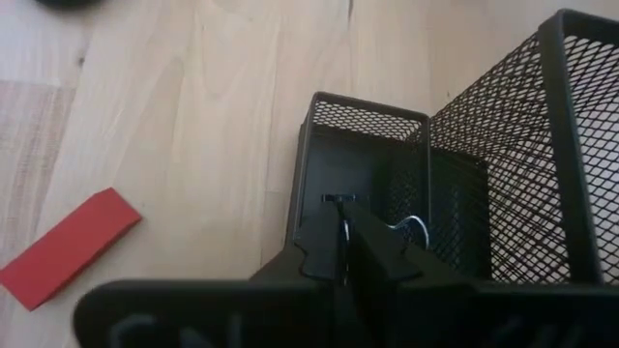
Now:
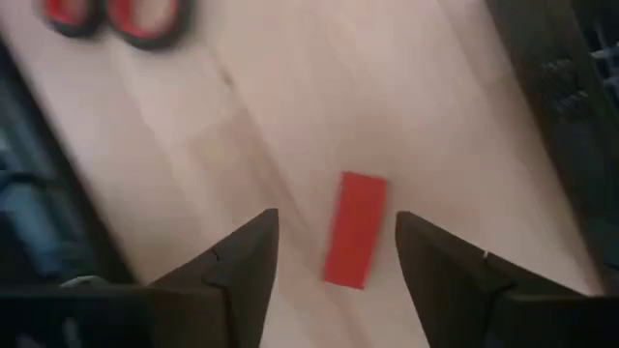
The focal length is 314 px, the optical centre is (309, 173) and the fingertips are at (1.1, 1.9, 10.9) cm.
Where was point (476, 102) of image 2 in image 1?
[252, 201]
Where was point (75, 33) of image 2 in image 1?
out of view
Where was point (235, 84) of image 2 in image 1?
[82, 66]
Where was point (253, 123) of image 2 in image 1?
[71, 102]
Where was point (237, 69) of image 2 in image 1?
[94, 58]
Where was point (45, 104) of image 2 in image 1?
out of view
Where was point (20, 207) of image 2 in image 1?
out of view
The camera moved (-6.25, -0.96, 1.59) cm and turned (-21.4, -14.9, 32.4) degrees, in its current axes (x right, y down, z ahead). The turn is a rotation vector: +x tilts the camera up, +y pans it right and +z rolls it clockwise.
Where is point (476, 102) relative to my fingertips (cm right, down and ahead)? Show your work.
Match in image 1: (252, 201)
Lens distortion: small
Without the rotation = (252, 201) rotated by (21.4, 14.9, -32.4) degrees = (321, 91)
Parallax in x = 321 − 476 = -155 px
Pixels from centre = 321 − 309 = 12 px
Depth = (focal length × move right − pixels from centre × move ahead) ÷ parallax = (314 × (-6.25) − 12 × 1.59) ÷ (-155) = (-1962.5 − 19.08) ÷ (-155) = -1981.58 ÷ (-155) = 12.8 cm
Right of the camera = (x − centre x) × depth ÷ focal length = (476 − 309) × 12.8 ÷ 314 = 6.8 cm
Down from the camera = (y − centre y) × depth ÷ focal length = (102 − 173) × 12.8 ÷ 314 = -2.9 cm
From the fingertips = (right, down, depth) − fingertips = (6.8, -2.9, 12.8) − (1.1, 1.9, 10.9) = (5.7, -4.8, 1.9) cm
Between the fingers? no
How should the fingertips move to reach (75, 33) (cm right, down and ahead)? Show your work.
Match in image 1: out of view, so can't triangulate
Estimated depth ≈ 14.1 cm
Right of the camera = (x − centre x) × depth ÷ focal length = (75 − 309) × 14.1 ÷ 314 = -10.5 cm
Down from the camera = (y − centre y) × depth ÷ focal length = (33 − 173) × 14.1 ÷ 314 = -6.3 cm
From the fingertips = (right, down, depth) − fingertips = (-10.5, -6.3, 14.1) − (1.1, 1.9, 10.9) = (-11.6, -8.2, 3.2) cm
Between the fingers? no
